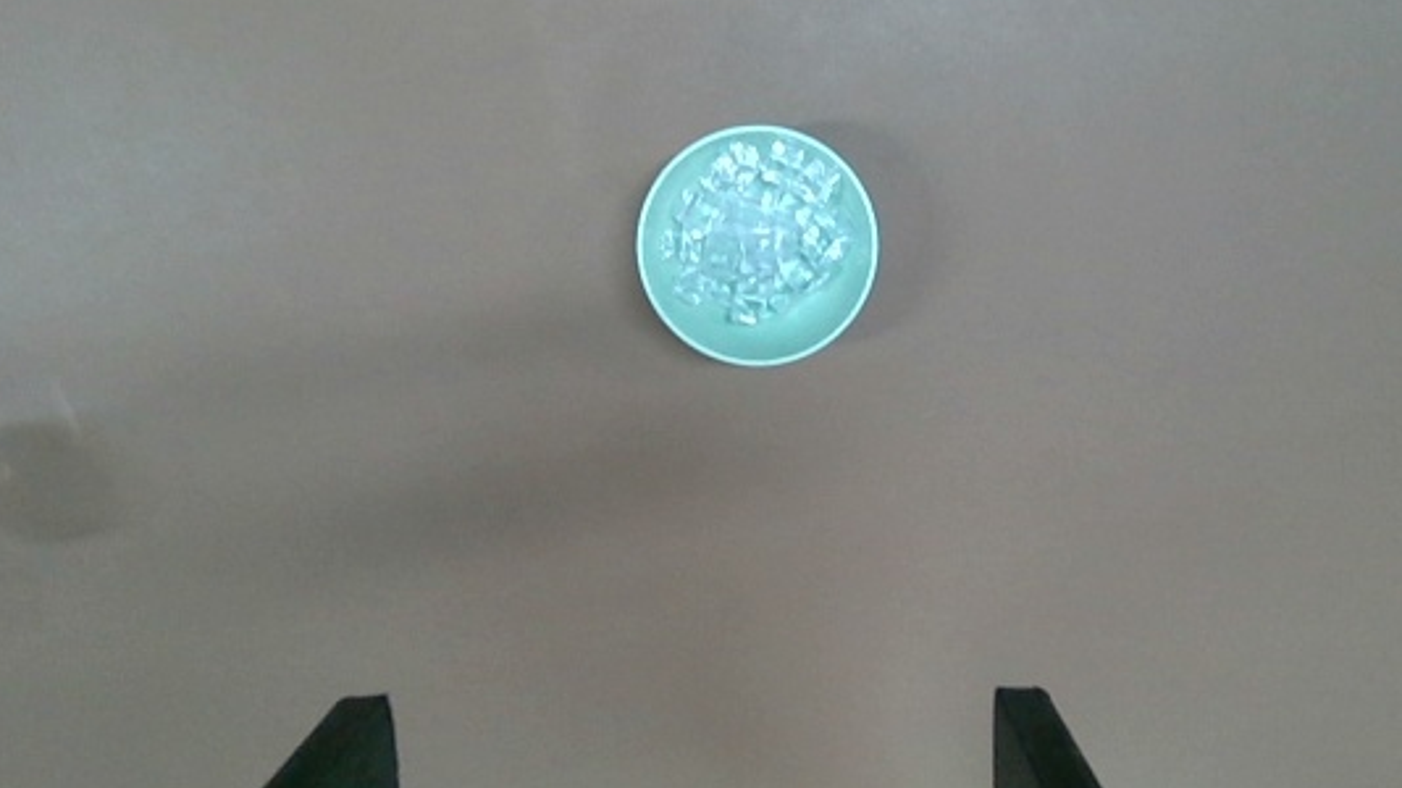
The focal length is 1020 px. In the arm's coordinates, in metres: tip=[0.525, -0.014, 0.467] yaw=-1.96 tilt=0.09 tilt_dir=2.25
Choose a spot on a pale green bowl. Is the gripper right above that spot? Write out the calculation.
Pale green bowl: at (817, 321)
Going straight down, the gripper lands at: (768, 294)
Gap right in the image ≈ 0.029 m
Gap up in the image ≈ -0.014 m
Image right, in the arm's axes = (cos(yaw), sin(yaw)) = (cos(-1.96), sin(-1.96)) = (-0.379, -0.925)
Image up, in the arm's axes = (-sin(yaw), cos(yaw)) = (0.925, -0.379)
Move = gap right * image right + gap up * image up = 0.029 * (-0.379, -0.925) + (-0.014) * (0.925, -0.379) = (-0.024, -0.022) m
New position = tip + move = (0.525, -0.014) + (-0.024, -0.022) = (0.501, -0.036) m
Distance to move = sqrt((-0.024)^2 + (-0.022)^2) = 0.033 m
Lined up (within 0.02 m)? 0.033 >= 0.02, so no
